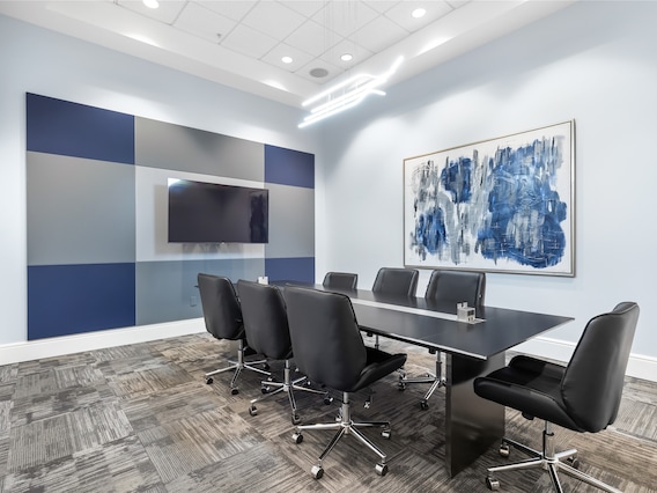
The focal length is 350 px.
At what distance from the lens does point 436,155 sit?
4764 millimetres

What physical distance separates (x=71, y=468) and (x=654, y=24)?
5610mm

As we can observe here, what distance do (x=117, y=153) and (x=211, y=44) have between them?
194 cm

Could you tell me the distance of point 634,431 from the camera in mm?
2376

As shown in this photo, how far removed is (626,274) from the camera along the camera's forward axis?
3317 mm

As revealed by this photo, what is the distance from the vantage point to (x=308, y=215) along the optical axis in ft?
21.0

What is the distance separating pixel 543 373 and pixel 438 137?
357cm

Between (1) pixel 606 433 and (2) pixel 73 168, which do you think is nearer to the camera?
(1) pixel 606 433

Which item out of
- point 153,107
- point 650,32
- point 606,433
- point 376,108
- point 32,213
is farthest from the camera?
point 376,108

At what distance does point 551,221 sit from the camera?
3.74 m

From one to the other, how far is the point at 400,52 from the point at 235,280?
409 cm

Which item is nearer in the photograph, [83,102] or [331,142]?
[83,102]

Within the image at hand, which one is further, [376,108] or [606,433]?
[376,108]

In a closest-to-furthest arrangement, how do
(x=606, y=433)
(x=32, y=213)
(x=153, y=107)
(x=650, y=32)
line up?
1. (x=606, y=433)
2. (x=650, y=32)
3. (x=32, y=213)
4. (x=153, y=107)

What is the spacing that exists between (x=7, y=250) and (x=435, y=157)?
5187 millimetres

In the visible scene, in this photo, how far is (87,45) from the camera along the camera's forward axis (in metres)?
4.17

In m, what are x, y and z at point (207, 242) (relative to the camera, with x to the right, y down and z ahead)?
(-1.76, -0.06, 5.02)

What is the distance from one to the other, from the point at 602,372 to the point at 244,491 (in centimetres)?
179

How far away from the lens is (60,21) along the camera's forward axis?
3792mm

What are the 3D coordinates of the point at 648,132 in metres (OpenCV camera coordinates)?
(2.92, -1.04, 3.19)

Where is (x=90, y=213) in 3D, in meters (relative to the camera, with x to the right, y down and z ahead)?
(-2.88, -0.40, 4.18)

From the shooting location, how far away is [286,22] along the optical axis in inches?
168

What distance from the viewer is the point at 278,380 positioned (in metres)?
3.25
